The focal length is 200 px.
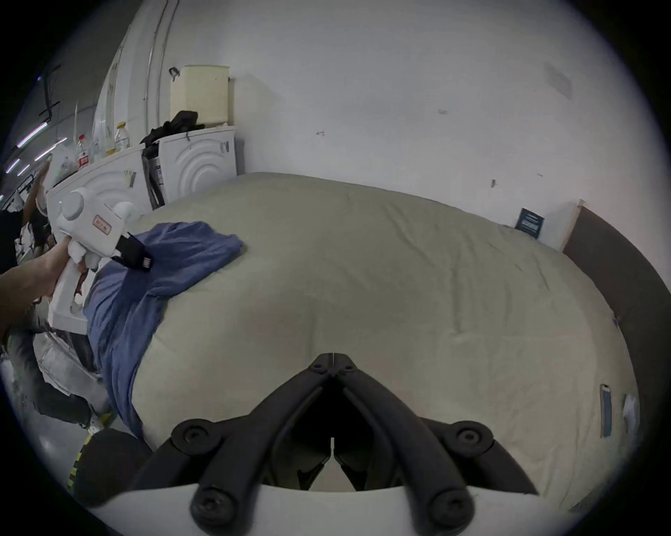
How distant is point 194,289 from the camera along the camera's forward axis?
0.294 metres

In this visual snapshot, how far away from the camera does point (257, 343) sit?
23.3 cm

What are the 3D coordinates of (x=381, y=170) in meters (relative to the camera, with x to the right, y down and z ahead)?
(0.242, -0.521, 0.952)

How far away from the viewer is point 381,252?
1.370 feet

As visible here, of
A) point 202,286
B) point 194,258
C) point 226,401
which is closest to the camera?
point 226,401

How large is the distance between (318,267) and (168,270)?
1.001 ft

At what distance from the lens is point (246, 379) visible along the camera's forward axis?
0.191 metres

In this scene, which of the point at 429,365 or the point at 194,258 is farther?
the point at 194,258

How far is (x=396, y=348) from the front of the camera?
0.240m

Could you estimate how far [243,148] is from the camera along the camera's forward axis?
117.0 cm

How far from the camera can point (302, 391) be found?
7.1cm

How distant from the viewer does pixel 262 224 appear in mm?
493

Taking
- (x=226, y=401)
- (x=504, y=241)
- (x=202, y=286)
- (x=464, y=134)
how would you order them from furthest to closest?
1. (x=464, y=134)
2. (x=504, y=241)
3. (x=202, y=286)
4. (x=226, y=401)

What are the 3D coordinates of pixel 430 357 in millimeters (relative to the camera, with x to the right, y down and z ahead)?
(125, 118, 228)

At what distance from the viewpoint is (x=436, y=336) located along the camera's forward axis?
10.01 inches

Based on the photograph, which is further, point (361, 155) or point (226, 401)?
point (361, 155)

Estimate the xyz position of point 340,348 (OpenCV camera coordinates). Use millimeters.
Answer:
(6, 101, 237)

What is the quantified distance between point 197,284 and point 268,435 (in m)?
0.348

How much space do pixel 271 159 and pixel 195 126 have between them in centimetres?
55.8

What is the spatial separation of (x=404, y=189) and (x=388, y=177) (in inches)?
4.11

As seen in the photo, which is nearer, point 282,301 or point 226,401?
point 226,401

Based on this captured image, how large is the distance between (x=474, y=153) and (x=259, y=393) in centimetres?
115.9

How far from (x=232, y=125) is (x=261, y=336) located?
1.569 m
